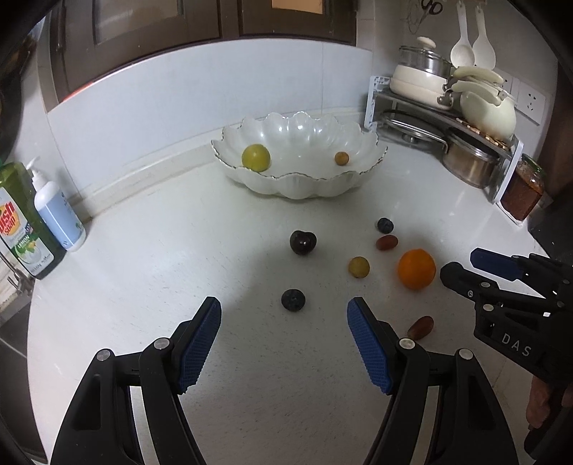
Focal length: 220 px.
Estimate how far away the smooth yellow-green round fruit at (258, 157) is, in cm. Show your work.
Actual size ≈ 4.8 cm
Edge pixels: (243, 151), (270, 163)
Apparent size = √((270 − 243)² + (163 − 151)²) = 30 px
Distance = focal length × actual size / apparent size = 220 × 4.8 / 30 = 35.2 cm
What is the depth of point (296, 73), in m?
0.383
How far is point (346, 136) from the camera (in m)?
0.389
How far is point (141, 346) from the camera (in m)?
0.173
